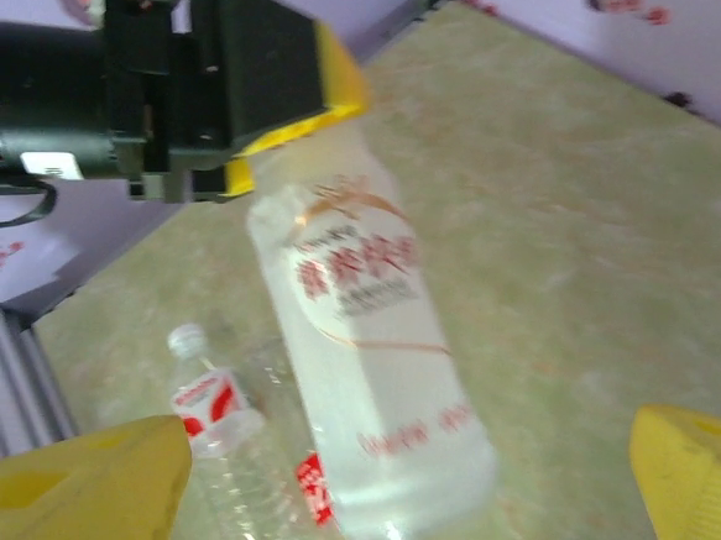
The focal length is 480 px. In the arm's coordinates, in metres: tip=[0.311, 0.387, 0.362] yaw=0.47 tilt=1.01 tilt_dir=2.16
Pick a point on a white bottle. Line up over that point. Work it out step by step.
White bottle: at (405, 447)
Going straight down, the gripper lands at: (458, 483)
Gap right in the image ≈ -0.016 m
Gap up in the image ≈ 0.010 m
Image right, in the arm's axes = (cos(yaw), sin(yaw)) = (cos(0.47), sin(0.47)) = (0.892, 0.453)
Image up, in the arm's axes = (-sin(yaw), cos(yaw)) = (-0.453, 0.892)
Move = gap right × image right + gap up × image up = -0.016 × (0.892, 0.453) + 0.010 × (-0.453, 0.892) = (-0.019, 0.002) m
Goal = tip + move = (0.311, 0.387) + (-0.019, 0.002) = (0.292, 0.389) m
Length of the move = √((-0.019)² + 0.002²) = 0.019 m
Lined up already (within 0.02 m)? 0.019 < 0.02, so yes
